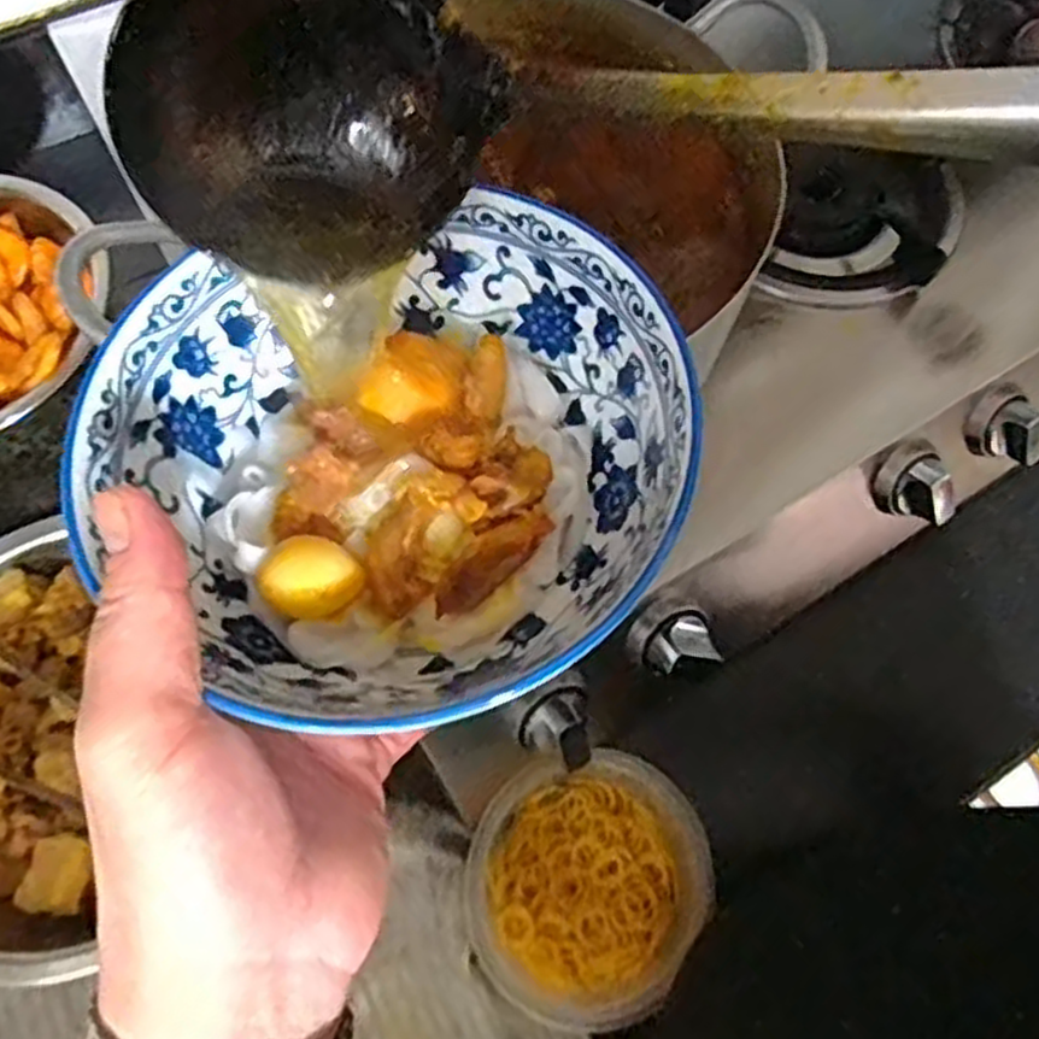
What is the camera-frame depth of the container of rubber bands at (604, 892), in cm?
50.8
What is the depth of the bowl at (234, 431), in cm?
26.3
